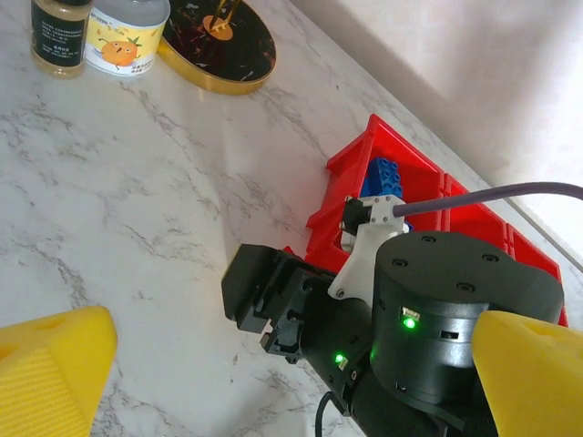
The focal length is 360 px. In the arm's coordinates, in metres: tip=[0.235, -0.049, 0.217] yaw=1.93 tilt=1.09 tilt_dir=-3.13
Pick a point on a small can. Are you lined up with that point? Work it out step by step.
Small can: at (124, 27)
Where the gripper would land if lowered vertically: (135, 367)
Error right in the image ≈ -0.072 m
Error up in the image ≈ 0.253 m
Image right, in the arm's axes = (cos(yaw), sin(yaw)) = (cos(1.93), sin(1.93)) = (-0.352, 0.936)
Image up, in the arm's axes = (-sin(yaw), cos(yaw)) = (-0.936, -0.352)
Move = error right · image right + error up · image up = -0.072 · (-0.352, 0.936) + 0.253 · (-0.936, -0.352) = (-0.211, -0.156) m
Goal = tip + move = (0.235, -0.049) + (-0.211, -0.156) = (0.024, -0.205) m
Length of the move = √((-0.211)² + (-0.156)²) = 0.262 m
Lined up (within 0.02 m)? 0.262 ≥ 0.02, so no
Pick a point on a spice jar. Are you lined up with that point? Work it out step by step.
Spice jar: at (59, 20)
Where the gripper would land if lowered vertically: (135, 367)
Error right in the image ≈ -0.110 m
Error up in the image ≈ 0.224 m
Image right, in the arm's axes = (cos(yaw), sin(yaw)) = (cos(1.93), sin(1.93)) = (-0.352, 0.936)
Image up, in the arm's axes = (-sin(yaw), cos(yaw)) = (-0.936, -0.352)
Move = error right · image right + error up · image up = -0.110 · (-0.352, 0.936) + 0.224 · (-0.936, -0.352) = (-0.171, -0.182) m
Goal = tip + move = (0.235, -0.049) + (-0.171, -0.182) = (0.064, -0.231) m
Length of the move = √((-0.171)² + (-0.182)²) = 0.250 m
Lined up (within 0.02 m)? 0.250 ≥ 0.02, so no
